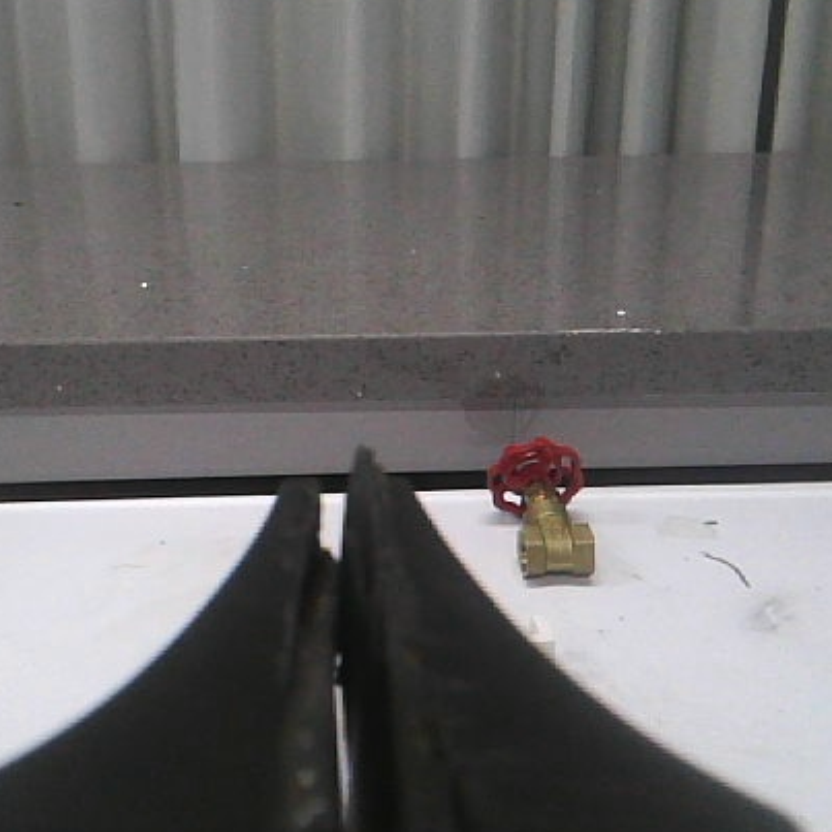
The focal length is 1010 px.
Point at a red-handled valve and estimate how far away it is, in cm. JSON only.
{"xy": [548, 463], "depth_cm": 53.0}
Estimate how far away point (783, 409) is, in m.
0.581
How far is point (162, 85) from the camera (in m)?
1.154
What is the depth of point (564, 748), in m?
0.068
